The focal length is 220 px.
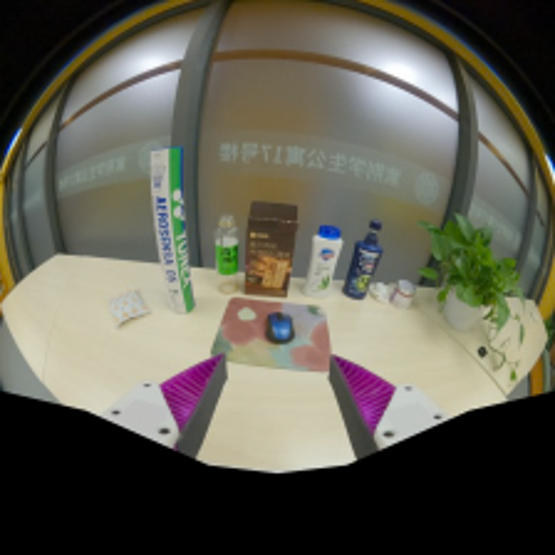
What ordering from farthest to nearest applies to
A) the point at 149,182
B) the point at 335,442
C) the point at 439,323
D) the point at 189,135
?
the point at 149,182
the point at 439,323
the point at 189,135
the point at 335,442

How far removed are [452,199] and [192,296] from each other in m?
0.954

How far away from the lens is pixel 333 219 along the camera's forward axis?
0.695 metres

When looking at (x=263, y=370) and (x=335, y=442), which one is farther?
(x=263, y=370)

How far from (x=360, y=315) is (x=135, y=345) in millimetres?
578

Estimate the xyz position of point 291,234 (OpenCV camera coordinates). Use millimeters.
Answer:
(31, -99, 498)

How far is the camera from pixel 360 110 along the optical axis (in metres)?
0.482

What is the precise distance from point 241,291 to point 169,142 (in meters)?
0.545

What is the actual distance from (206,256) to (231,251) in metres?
0.301

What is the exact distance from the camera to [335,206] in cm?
67.1

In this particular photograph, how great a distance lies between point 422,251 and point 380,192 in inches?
12.79

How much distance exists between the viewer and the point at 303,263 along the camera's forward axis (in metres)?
0.793

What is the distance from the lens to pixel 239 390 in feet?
1.171

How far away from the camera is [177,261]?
424mm

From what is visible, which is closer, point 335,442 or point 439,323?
point 335,442

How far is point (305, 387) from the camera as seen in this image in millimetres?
373

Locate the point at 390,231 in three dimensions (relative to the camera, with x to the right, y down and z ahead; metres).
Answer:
(0.410, -0.165, 0.706)

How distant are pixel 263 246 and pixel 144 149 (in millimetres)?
562

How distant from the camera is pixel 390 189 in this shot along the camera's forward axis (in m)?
0.621

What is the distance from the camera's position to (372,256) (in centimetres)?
54.0

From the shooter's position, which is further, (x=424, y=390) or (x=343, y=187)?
(x=343, y=187)

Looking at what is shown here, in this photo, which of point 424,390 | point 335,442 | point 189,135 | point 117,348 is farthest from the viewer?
point 189,135

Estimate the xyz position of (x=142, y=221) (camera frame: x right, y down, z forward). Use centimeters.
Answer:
(-51.9, -21.1, 69.5)
